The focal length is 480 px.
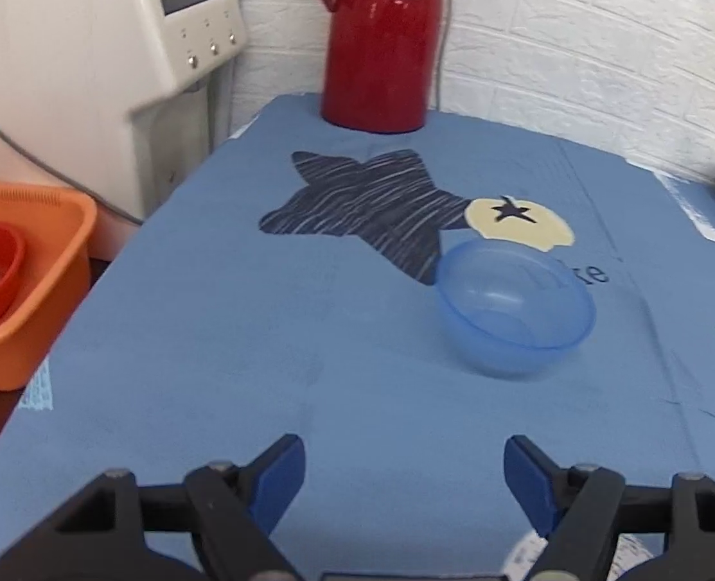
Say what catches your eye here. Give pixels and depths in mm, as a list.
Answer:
- white appliance (79,49): 412 mm
- orange basin (48,302): 429 mm
- translucent blue bowl (514,309): 331 mm
- red thermos jug (385,17): 482 mm
- blue tablecloth (272,319): 305 mm

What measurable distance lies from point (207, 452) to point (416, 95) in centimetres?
47.6

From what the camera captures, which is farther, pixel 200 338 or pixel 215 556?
pixel 200 338

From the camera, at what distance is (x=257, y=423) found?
0.246 meters

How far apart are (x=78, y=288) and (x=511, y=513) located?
51.4 cm

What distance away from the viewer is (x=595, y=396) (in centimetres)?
27.4

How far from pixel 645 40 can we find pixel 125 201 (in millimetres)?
720

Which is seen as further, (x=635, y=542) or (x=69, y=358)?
(x=69, y=358)

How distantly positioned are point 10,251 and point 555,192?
2.271 feet

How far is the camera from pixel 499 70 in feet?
1.951

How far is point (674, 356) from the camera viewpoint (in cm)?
30.7

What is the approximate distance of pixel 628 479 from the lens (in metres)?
0.228

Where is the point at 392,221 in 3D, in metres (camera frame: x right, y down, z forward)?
(0.029, -0.058, 0.402)

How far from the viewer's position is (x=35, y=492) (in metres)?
0.196

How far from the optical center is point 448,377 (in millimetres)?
279

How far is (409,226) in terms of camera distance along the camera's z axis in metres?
0.400

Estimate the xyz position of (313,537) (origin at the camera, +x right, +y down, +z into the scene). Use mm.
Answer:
(-23, 113, 200)

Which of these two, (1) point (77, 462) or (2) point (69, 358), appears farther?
(2) point (69, 358)
